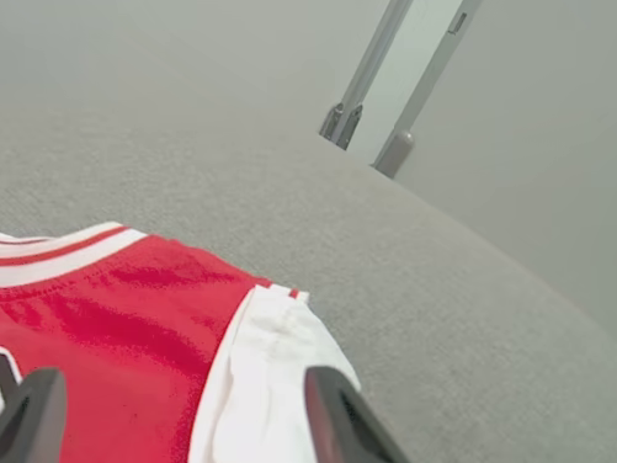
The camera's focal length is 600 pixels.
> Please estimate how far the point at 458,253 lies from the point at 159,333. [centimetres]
34.0
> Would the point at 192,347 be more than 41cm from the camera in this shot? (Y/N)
N
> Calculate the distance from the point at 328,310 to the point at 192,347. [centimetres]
12.4
